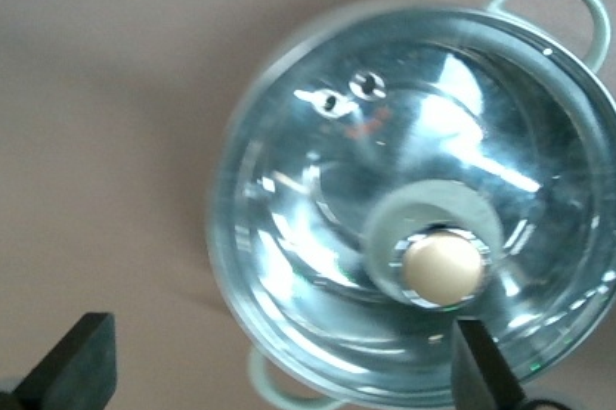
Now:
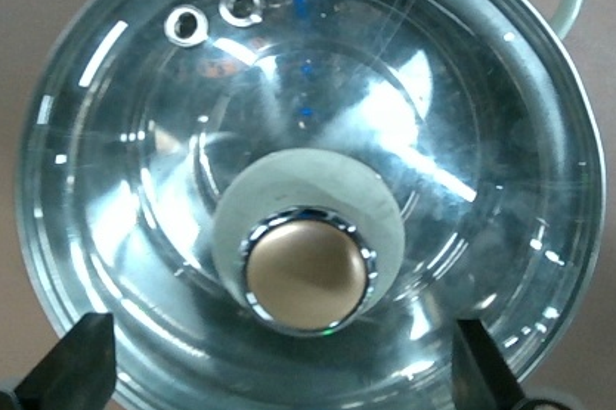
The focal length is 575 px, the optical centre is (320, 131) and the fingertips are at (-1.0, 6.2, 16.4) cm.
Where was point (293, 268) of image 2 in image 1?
[436, 267]
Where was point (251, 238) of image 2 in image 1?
[399, 250]
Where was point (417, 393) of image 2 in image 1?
[521, 340]
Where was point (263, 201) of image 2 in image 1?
[403, 223]
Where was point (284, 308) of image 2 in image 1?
[428, 294]
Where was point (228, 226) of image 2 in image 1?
[380, 242]
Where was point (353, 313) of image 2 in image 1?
[476, 290]
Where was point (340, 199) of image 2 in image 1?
[456, 213]
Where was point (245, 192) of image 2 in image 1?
[388, 218]
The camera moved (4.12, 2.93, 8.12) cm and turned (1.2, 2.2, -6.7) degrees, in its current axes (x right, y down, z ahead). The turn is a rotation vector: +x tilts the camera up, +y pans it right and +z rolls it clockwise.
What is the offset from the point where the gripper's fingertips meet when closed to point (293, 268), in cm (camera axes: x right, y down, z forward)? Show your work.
Match in image 1: (436, 267)
Lens distortion: small
With the camera's turn undone = (436, 267) rotated by (-1.2, -2.2, 6.7) degrees = (397, 290)
Shift in x = 397 - 293 = 104 px
Pixels from centre = 397 - 320 = 77 px
Depth = (focal length × move right - pixels from centre × move ahead) / shift = (575 × 4.12 - 77 × 8.12) / 104 = (2369 - 625.24) / 104 = 1743.76 / 104 = 16.8 cm
Right of the camera = (x - centre x) × depth / focal length = (293 - 320) × 16.8 / 575 = -0.8 cm
Down from the camera = (y - centre y) × depth / focal length = (268 - 131) × 16.8 / 575 = 4.0 cm
From the fingertips = (right, down, depth) - fingertips = (-0.8, 4.0, 16.8) - (-1.0, 6.2, 16.4) = (0.2, -2.2, 0.4) cm
Between the fingers? no
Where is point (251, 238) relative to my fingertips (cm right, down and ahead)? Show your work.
Match in image 1: (399, 250)
Lens distortion: small
With the camera's turn undone = (399, 250) rotated by (-1.2, -2.2, 6.7) degrees = (362, 269)
Shift in x = 362 - 251 = 111 px
Pixels from centre = 362 - 320 = 42 px
Depth = (focal length × move right - pixels from centre × move ahead) / shift = (575 × 4.12 - 42 × 8.12) / 111 = (2369 - 341.04) / 111 = 2027.96 / 111 = 18.3 cm
Right of the camera = (x - centre x) × depth / focal length = (251 - 320) × 18.3 / 575 = -2.2 cm
Down from the camera = (y - centre y) × depth / focal length = (238 - 131) × 18.3 / 575 = 3.4 cm
From the fingertips = (right, down, depth) - fingertips = (-2.2, 3.4, 18.3) - (-1.0, 6.2, 16.4) = (-1.2, -2.8, 1.9) cm
Between the fingers? no
